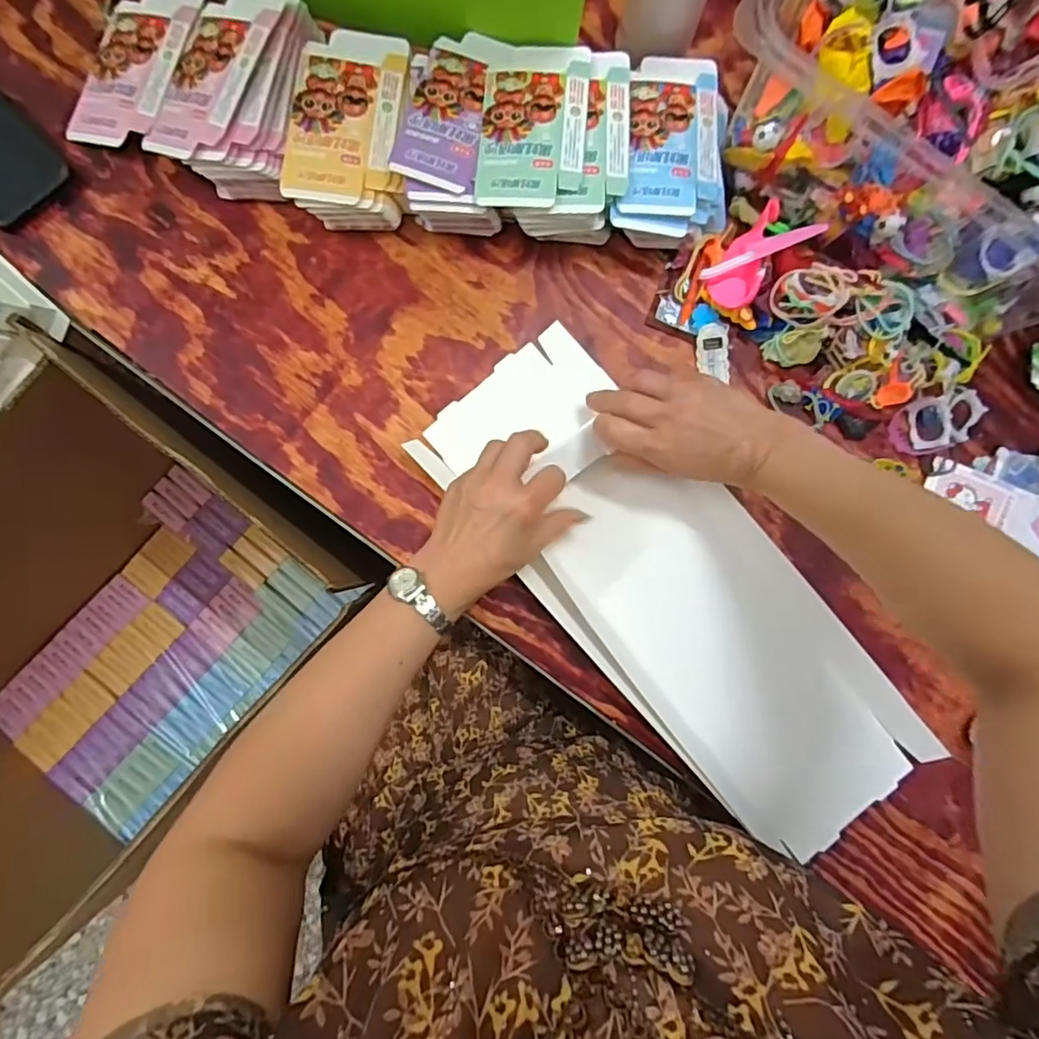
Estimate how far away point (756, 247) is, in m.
0.489
